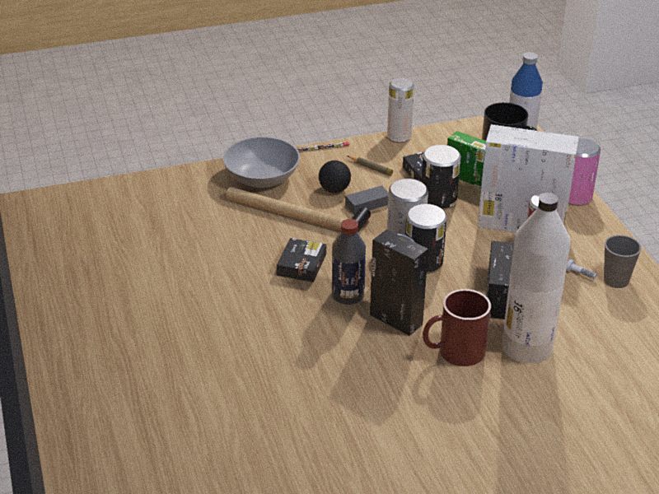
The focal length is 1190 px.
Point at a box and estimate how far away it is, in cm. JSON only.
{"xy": [523, 174], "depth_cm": 223.9}
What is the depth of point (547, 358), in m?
2.034
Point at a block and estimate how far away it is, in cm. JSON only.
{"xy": [367, 199], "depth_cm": 236.7}
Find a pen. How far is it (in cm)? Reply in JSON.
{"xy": [323, 146], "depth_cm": 255.2}
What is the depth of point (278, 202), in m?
2.355
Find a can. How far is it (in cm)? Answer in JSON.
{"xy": [400, 109], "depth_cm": 252.5}
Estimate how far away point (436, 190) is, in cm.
235.1
